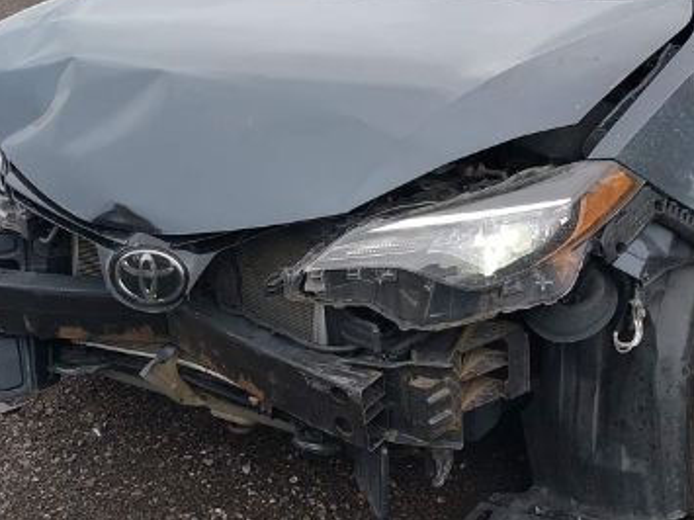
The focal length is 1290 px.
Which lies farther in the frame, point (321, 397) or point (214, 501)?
point (214, 501)

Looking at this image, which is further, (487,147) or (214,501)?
(214,501)

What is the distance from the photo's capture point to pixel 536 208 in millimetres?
2423

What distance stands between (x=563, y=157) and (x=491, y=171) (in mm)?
146

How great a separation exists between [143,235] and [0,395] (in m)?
0.78

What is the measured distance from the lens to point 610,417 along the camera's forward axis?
2.70 m

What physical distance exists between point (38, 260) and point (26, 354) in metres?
0.27

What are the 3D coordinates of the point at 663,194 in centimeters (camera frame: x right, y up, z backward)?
(64, 13, -262)

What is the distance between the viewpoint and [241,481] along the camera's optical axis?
3.34 m

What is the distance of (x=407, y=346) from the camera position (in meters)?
2.46

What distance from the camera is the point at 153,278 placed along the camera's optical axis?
2.59m

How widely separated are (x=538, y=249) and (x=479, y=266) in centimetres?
12

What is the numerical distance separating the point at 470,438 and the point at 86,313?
0.85 m

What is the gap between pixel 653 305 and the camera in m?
2.68

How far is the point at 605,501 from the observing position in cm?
278

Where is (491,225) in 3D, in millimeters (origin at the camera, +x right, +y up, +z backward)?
(268, 64, -2405)

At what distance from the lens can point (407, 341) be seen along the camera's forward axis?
2.47 metres

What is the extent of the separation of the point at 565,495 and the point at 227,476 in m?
0.95

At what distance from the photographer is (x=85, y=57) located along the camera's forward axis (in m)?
3.02

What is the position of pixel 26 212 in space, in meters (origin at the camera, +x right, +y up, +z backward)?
(-0.72, 0.11, -2.87)
